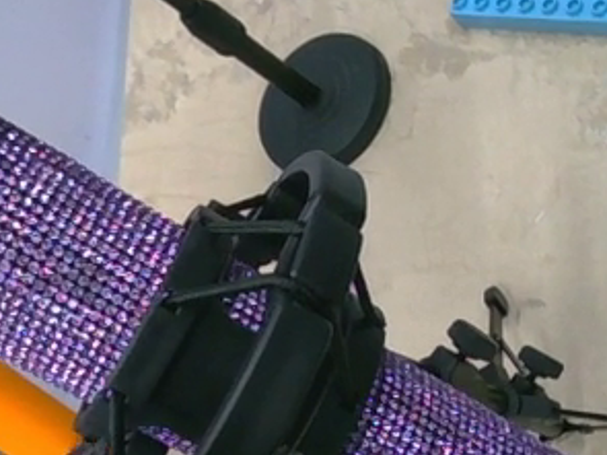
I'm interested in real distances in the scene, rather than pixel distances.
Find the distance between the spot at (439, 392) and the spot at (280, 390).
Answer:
48 mm or so.
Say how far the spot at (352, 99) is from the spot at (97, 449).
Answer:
That's roughly 524 mm.
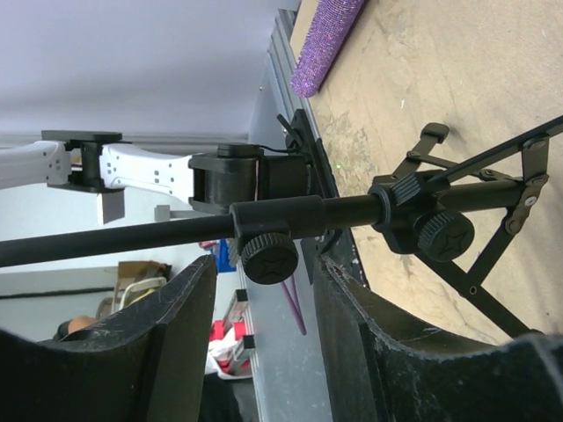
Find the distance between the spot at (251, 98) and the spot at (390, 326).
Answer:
725 mm or so.
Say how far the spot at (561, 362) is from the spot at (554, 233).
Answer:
That's roughly 213 mm.
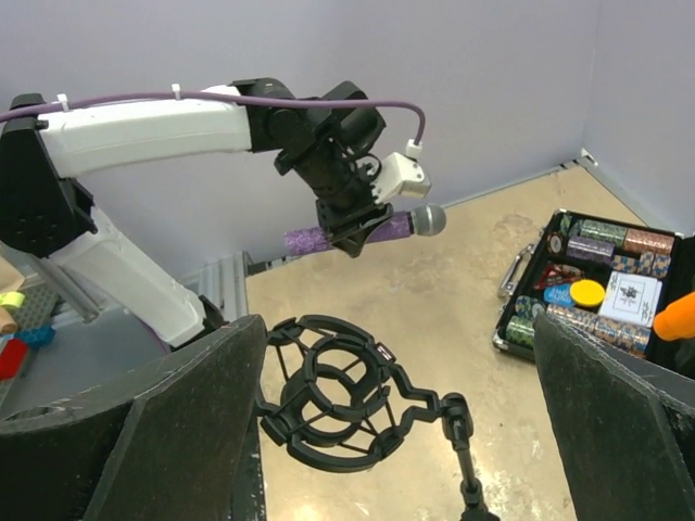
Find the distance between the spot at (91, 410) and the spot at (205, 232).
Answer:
879 mm or so.
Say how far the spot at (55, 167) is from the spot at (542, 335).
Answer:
That's roughly 469 mm.
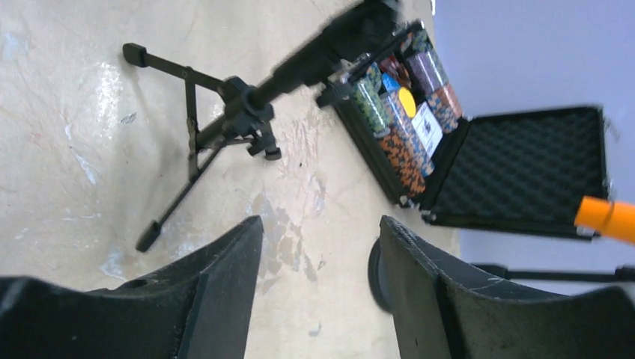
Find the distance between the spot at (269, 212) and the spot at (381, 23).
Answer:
226 mm or so.
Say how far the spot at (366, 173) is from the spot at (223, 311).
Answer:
That's roughly 377 mm.
